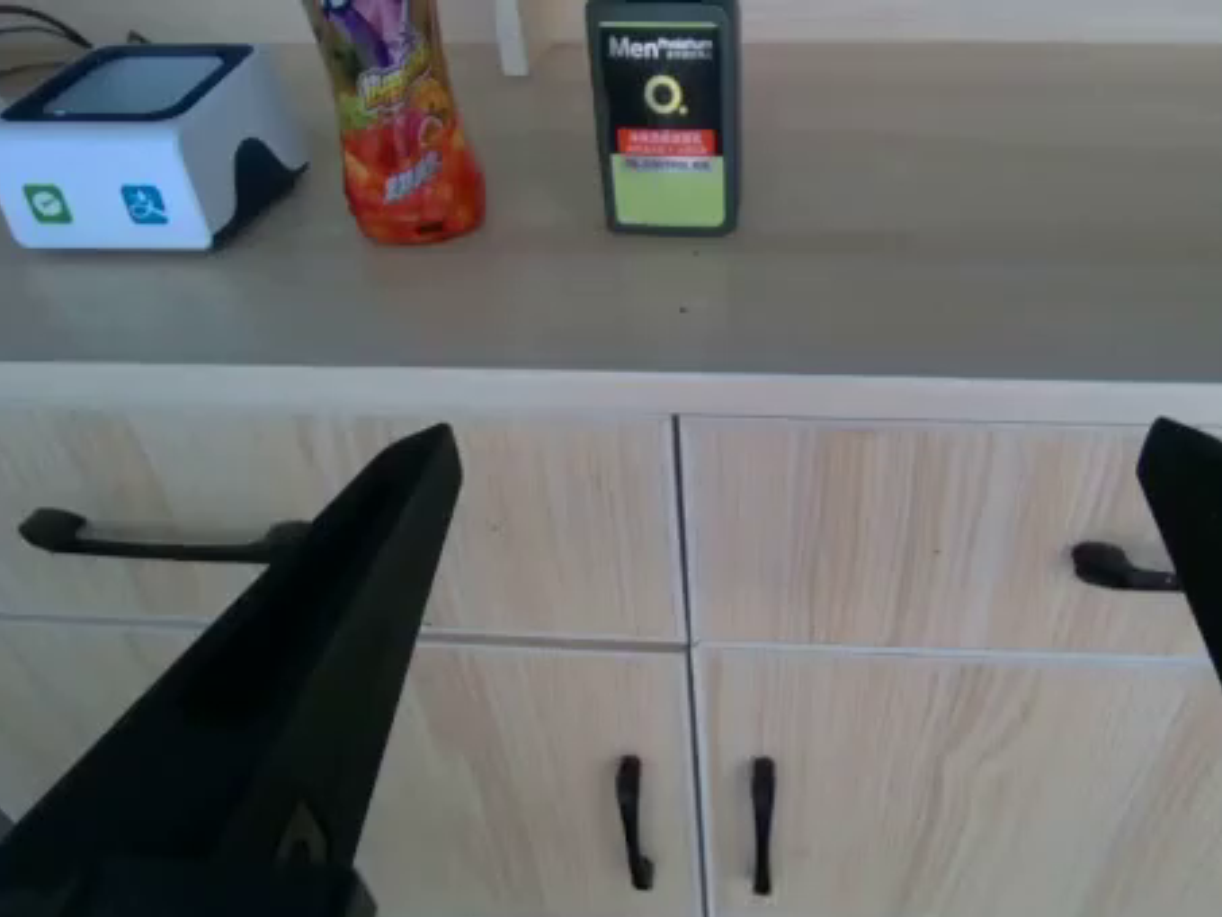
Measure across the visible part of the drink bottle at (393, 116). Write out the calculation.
True size ≈ 5.1 cm
Opposite edges: (338, 129), (456, 102)
Apparent size = sqrt((456 - 338)^2 + (129 - 102)^2) = 121 px
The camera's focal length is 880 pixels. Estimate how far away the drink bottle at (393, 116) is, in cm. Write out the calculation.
Distance = focal length * true size / apparent size = 880 * 5.1 / 121 = 37.1 cm
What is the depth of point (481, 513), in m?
0.37
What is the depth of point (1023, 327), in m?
0.35
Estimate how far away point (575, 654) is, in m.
0.43
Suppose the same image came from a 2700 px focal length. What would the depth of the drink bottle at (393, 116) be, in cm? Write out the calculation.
Distance = focal length * true size / apparent size = 2700 * 5.1 / 121 = 113.8 cm
